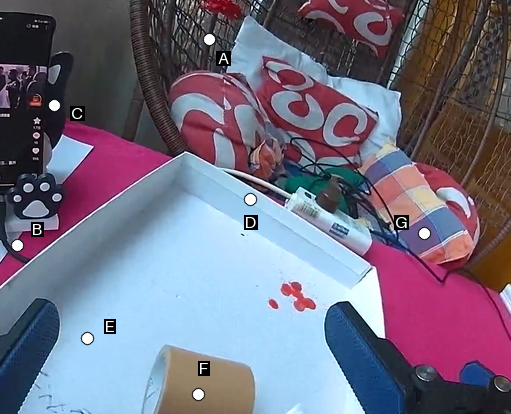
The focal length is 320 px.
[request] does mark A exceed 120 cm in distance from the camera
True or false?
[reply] false
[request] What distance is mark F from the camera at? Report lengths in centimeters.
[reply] about 13.2 cm
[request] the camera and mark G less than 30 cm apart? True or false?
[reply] false
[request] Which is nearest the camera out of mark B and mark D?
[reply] mark B
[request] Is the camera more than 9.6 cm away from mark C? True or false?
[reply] true
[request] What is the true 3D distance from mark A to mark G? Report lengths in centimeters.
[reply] about 65.9 cm
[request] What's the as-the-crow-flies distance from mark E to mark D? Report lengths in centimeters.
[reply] about 22.0 cm
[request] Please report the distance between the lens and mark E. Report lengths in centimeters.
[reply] about 16.6 cm
